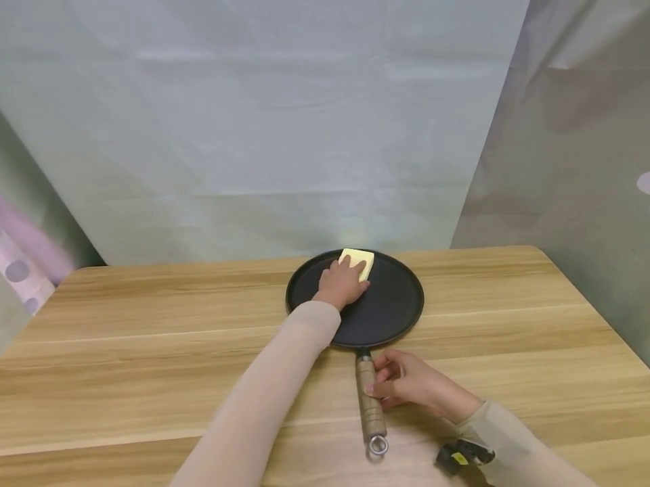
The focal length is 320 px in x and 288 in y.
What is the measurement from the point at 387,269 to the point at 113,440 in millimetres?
493

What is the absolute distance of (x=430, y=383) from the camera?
1.215ft

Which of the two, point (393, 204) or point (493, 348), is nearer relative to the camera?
point (493, 348)

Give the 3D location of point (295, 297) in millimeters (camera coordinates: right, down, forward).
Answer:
(-53, 109, 590)

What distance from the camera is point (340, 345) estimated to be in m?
0.514

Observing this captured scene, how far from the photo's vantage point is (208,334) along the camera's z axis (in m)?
0.541

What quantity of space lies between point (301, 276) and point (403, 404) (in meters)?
0.299

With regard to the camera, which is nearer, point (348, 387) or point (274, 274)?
point (348, 387)

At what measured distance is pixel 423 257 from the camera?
0.674 metres

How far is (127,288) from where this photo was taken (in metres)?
0.621

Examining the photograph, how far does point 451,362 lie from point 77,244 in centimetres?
73.5

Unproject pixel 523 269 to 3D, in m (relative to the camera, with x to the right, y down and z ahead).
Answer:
(0.414, 0.060, 0.636)

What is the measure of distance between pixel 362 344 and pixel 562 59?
56.3 centimetres

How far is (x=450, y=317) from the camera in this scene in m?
0.548

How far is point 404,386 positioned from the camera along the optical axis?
1.242 ft

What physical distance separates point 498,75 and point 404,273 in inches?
15.59

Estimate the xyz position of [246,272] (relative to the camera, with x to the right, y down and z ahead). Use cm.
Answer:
(-15.3, 6.3, 63.6)

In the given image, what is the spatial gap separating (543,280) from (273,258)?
0.554 m

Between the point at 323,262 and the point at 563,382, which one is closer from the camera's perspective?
the point at 563,382

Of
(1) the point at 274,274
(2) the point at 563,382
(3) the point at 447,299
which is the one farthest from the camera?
(1) the point at 274,274

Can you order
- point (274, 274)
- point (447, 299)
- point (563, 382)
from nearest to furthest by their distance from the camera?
point (563, 382) → point (447, 299) → point (274, 274)

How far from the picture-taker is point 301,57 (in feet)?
1.464

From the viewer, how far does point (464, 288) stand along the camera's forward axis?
1.971 ft
